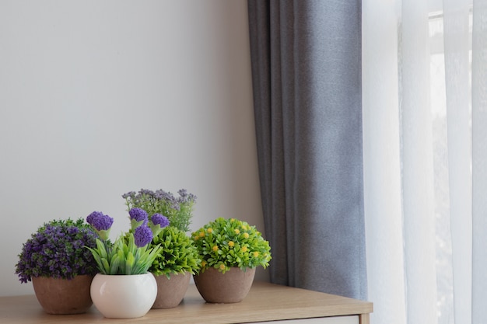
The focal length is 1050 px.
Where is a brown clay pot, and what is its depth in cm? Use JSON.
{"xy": [224, 284], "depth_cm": 177.8}
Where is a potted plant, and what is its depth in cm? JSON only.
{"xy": [124, 267], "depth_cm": 165.2}
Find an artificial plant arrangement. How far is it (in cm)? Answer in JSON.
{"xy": [58, 251], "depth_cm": 169.8}
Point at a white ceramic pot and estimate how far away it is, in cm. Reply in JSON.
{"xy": [124, 294], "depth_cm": 163.0}
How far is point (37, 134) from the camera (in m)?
2.02
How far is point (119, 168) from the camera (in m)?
2.10
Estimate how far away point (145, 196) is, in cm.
182.2
